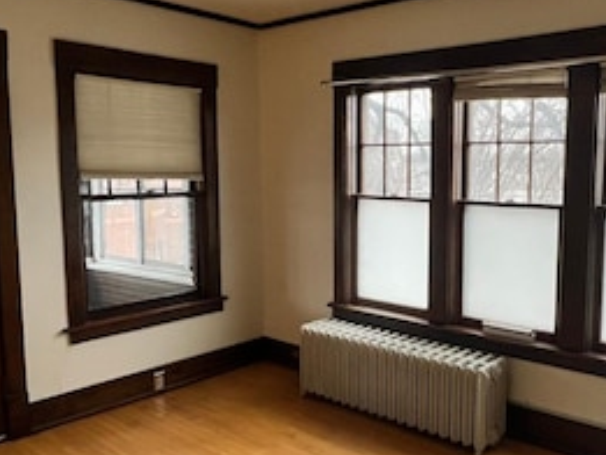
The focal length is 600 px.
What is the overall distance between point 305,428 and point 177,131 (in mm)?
2247

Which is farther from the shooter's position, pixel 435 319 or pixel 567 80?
pixel 435 319

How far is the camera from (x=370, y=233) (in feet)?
14.0

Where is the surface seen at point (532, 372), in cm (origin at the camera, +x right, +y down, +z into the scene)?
(136, 85, 332)

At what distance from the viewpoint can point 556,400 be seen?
10.6 feet

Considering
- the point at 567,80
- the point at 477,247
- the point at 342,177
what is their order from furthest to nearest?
the point at 342,177, the point at 477,247, the point at 567,80

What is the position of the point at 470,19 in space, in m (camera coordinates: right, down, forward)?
(1.02, -1.24, 3.46)

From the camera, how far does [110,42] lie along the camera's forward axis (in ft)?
13.2

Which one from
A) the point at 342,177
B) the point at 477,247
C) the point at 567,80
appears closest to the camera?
the point at 567,80

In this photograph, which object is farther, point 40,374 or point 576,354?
point 40,374

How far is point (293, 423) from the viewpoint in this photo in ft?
12.6

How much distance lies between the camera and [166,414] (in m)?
4.07

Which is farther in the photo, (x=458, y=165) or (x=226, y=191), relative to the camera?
(x=226, y=191)

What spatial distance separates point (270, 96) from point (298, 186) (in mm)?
762

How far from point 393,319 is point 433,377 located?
0.64 m

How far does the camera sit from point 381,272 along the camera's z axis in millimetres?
4201

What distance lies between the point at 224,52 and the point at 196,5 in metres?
0.41

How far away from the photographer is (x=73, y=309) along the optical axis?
3966mm

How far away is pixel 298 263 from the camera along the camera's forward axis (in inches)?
186

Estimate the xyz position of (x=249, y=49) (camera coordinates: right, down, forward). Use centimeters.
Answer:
(-37, -139, 478)

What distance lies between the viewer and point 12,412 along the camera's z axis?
148 inches

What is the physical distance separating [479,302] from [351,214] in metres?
1.16

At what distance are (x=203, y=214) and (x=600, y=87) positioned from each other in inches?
115
